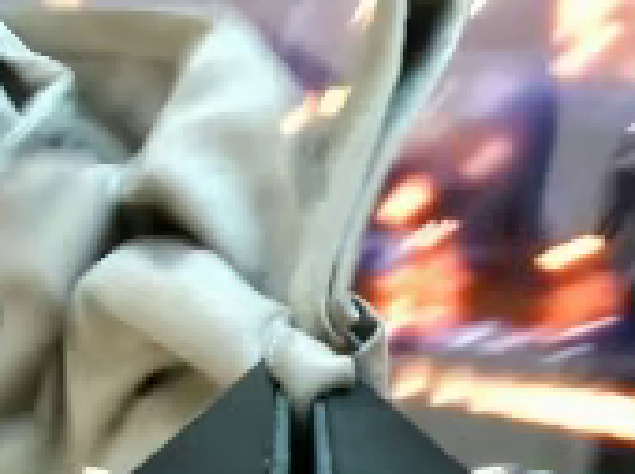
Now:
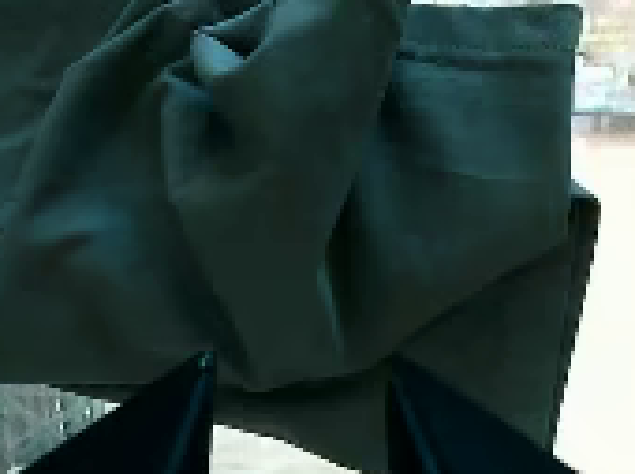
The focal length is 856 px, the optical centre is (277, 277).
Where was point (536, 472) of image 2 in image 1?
on the gripper
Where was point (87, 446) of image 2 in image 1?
on the gripper
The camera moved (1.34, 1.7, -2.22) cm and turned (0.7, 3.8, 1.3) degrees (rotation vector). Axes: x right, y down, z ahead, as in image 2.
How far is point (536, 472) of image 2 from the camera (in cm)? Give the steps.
In image 1: it moves with the camera, so can't triangulate
Depth by eye ~ 14.4 cm
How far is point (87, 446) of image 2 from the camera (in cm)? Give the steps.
In image 1: it moves with the camera, so can't triangulate
Depth by eye ~ 15.2 cm
